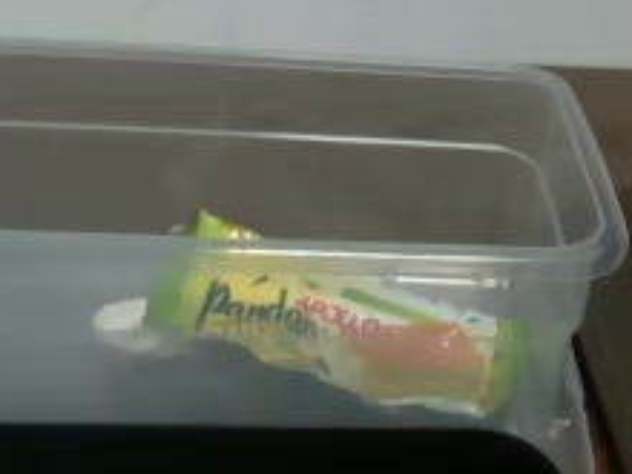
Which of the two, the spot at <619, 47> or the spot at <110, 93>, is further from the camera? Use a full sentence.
Of the spot at <619, 47> and the spot at <110, 93>, the one farther from the camera is the spot at <619, 47>.

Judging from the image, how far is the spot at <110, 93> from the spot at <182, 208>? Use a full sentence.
The spot at <110, 93> and the spot at <182, 208> are 0.055 m apart.

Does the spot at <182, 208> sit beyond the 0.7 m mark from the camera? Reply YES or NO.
NO

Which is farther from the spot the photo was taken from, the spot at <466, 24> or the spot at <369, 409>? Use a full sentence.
For the spot at <466, 24> versus the spot at <369, 409>, the deeper object is the spot at <466, 24>.

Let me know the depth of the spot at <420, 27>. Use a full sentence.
In camera coordinates, the spot at <420, 27> has a depth of 0.588 m.

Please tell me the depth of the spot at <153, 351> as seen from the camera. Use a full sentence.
The spot at <153, 351> appears at a camera distance of 0.274 m.

